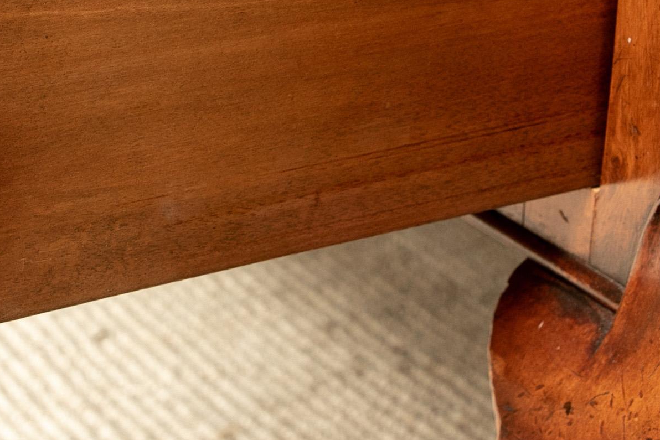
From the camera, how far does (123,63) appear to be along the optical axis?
0.44 m

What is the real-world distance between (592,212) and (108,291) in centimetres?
20

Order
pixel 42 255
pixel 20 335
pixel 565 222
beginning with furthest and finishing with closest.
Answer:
pixel 20 335 > pixel 565 222 > pixel 42 255

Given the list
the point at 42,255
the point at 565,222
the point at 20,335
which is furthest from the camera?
the point at 20,335

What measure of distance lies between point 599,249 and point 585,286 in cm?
2

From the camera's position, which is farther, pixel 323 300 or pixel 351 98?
pixel 323 300

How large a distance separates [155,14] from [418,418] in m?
0.47

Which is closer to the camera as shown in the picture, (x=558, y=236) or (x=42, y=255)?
(x=42, y=255)

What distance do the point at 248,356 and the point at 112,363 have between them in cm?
8

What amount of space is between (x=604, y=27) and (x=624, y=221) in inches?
2.8

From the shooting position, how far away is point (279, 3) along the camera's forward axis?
18.0 inches

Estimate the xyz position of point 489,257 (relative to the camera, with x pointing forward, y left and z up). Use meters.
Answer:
(1.06, -0.11, -0.03)

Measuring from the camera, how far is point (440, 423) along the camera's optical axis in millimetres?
859

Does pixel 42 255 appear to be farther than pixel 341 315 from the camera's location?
No

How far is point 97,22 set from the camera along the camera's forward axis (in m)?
0.43

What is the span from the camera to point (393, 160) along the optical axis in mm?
509

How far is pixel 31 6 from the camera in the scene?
0.41 metres

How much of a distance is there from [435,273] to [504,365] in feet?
1.48

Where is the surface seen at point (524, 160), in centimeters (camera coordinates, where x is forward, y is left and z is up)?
(54, -7, 2)

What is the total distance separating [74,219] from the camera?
45cm

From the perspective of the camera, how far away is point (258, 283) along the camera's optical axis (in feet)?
3.32

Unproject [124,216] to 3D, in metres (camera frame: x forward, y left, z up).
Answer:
(0.46, 0.06, 0.00)

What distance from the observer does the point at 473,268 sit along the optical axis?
104cm
